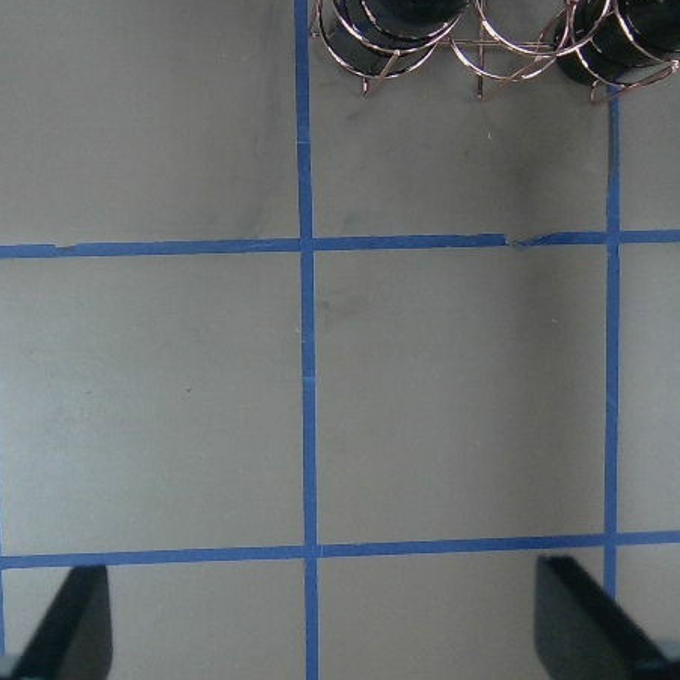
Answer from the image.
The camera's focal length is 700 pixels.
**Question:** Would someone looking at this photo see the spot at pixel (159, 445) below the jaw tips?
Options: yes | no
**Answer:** no

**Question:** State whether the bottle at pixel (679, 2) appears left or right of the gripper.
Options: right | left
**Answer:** right

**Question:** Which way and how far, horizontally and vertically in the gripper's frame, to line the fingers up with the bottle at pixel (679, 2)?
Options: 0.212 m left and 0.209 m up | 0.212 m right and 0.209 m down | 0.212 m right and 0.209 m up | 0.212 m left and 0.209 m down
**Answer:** 0.212 m right and 0.209 m up

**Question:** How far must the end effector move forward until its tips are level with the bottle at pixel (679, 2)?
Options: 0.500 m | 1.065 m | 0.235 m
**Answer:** 0.235 m

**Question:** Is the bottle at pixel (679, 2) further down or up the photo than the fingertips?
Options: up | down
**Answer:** up

